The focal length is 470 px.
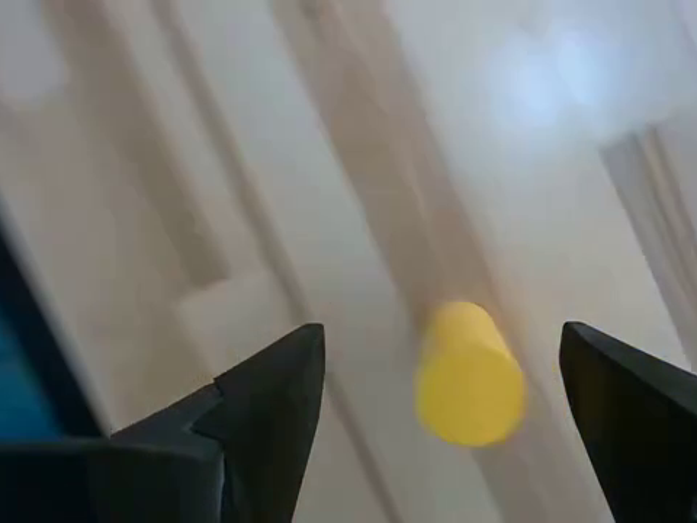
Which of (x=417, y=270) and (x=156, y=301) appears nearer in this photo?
(x=417, y=270)

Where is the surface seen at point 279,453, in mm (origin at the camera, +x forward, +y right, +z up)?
(79, -11, -32)

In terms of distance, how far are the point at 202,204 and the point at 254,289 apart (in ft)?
0.133

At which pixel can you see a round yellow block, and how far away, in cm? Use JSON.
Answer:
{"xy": [469, 374], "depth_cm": 11.7}

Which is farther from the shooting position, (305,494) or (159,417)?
(305,494)

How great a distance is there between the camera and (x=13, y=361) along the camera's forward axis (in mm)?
223

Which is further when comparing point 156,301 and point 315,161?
point 156,301

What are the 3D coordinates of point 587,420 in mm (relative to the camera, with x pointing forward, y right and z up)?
(87, 46, -31)

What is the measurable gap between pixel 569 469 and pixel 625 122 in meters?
0.133

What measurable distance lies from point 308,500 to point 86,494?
18.1 centimetres

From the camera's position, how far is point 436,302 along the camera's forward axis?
7.08 inches

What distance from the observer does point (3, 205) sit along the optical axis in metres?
0.216

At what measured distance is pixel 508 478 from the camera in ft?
0.592

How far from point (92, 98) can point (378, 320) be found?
0.484ft

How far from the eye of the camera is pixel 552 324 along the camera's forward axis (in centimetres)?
17.1

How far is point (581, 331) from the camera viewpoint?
0.092 metres

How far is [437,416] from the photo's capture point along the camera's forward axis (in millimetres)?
119

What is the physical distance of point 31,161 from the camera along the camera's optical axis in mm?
211
